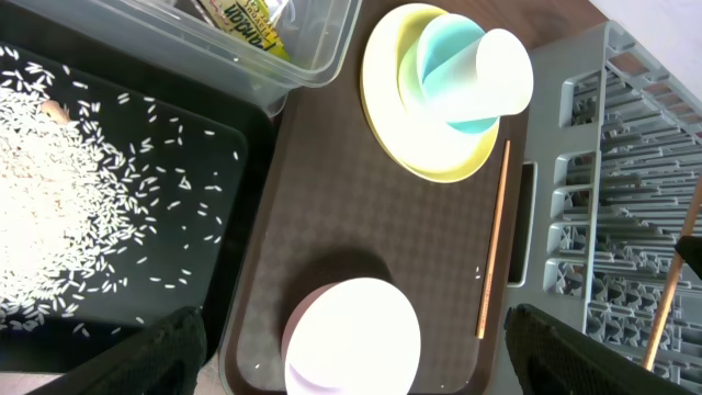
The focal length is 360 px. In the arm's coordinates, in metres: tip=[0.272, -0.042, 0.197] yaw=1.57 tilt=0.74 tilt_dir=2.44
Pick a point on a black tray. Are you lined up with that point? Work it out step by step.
Black tray: pixel (47, 350)
Going straight down, the gripper lands at: (215, 262)
Gap right in the picture ~ -0.096 m
Gap up in the picture ~ -0.049 m
Picture right, in the arm's axes = (cos(yaw), sin(yaw)) = (cos(1.57), sin(1.57)) = (0.001, 1.000)
Picture up, in the arm's axes = (-sin(yaw), cos(yaw)) = (-1.000, 0.001)
Move = gap right * picture right + gap up * picture up = -0.096 * (0.001, 1.000) + (-0.049) * (-1.000, 0.001) = (0.049, -0.096) m
Goal = tip + move = (0.272, -0.042) + (0.049, -0.096) = (0.321, -0.138) m
Distance to move = sqrt(0.049**2 + (-0.096)**2) = 0.108 m
Lined up (within 0.02 m)? 0.108 >= 0.02, so no
